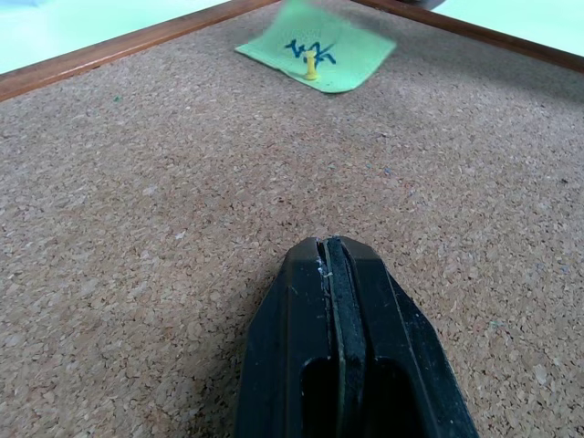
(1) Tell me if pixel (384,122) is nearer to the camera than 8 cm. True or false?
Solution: false
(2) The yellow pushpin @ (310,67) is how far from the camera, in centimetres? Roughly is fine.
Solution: 18 cm
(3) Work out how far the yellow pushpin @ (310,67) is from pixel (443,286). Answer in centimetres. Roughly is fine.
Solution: 13 cm
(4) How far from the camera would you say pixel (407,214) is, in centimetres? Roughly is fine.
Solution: 12 cm
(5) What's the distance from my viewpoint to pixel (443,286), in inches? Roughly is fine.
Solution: 4 in
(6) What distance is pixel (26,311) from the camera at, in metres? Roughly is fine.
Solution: 0.09 m
